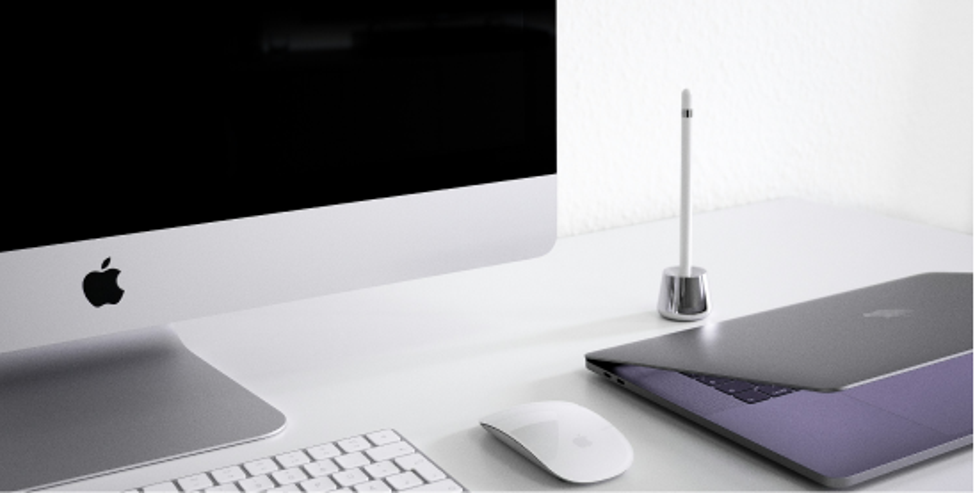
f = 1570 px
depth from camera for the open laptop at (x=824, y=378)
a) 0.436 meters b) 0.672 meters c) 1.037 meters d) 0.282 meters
c
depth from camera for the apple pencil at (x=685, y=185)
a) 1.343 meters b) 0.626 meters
a
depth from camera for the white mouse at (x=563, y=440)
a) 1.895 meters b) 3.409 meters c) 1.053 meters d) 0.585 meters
c
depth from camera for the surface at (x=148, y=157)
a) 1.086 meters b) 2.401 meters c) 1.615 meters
a
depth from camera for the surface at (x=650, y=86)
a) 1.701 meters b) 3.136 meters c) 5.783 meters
a
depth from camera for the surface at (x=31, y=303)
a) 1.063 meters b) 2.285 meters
a
